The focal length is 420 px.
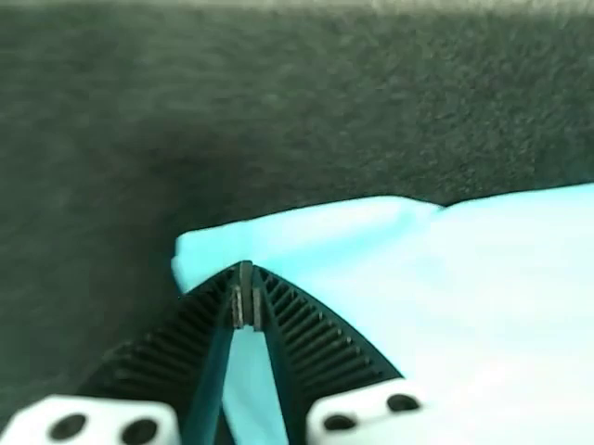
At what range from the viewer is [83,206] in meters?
0.13

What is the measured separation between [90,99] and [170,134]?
2.4 centimetres

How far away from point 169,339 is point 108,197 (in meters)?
0.06

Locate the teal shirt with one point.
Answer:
(464, 279)

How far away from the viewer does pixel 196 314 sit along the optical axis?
10.8cm

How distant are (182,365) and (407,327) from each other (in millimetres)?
90

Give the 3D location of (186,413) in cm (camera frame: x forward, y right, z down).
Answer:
(7.8, -1.8, 3.6)

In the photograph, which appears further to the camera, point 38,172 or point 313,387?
point 38,172

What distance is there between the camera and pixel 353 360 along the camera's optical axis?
0.303 ft

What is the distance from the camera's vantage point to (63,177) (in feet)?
0.42

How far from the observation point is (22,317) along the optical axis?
14.1cm

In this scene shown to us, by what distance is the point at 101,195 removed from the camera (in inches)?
5.16

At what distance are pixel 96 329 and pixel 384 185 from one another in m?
0.11

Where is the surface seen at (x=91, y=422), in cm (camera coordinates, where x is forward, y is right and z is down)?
(7.0, -3.2, 3.4)

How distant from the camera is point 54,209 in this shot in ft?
0.43

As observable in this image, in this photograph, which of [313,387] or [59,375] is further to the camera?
[59,375]

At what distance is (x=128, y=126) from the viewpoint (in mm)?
127
